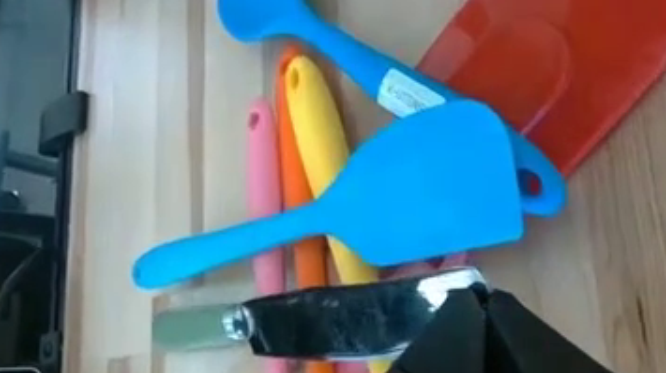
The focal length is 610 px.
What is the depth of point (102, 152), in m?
0.345
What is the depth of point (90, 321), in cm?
32.7
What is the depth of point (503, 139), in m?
0.153
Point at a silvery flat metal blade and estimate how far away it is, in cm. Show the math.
Pixel: (338, 319)
Endpoints: (316, 289), (325, 358)
Span in pixels = √((325 − 316)² + (358 − 289)²) = 70 px
Real span ≈ 1.7 cm
Depth = focal length × real span / span in pixels = 610 × 1.7 / 70 = 14.8 cm
